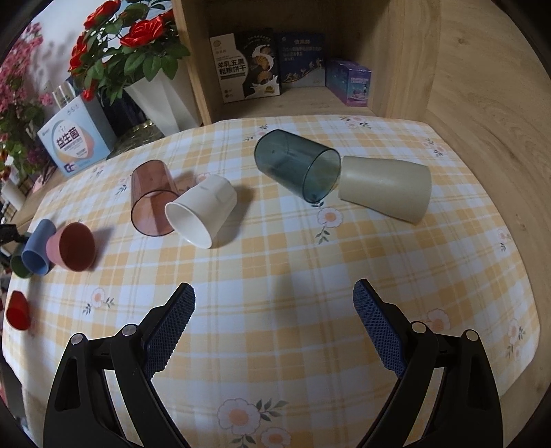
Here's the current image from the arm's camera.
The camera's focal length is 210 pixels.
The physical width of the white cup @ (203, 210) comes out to 5.4 centimetres.
